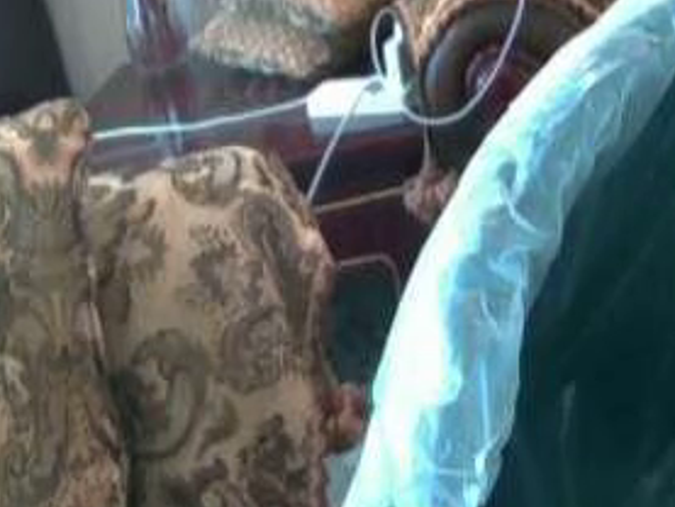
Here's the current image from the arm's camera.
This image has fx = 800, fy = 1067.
Is the point at <398, 413> at a shallower depth than the point at <67, 283>? (Y/N)
Y

Okay, the point at <622, 447> versus the point at <461, 371>: which one's closer to the camera?
point at <461, 371>

Who's farther from the camera here, the point at <347, 193> or the point at <664, 315>?
point at <347, 193>

quick q: the point at <651, 159> under 7 inches from the cam? (Y/N)
N

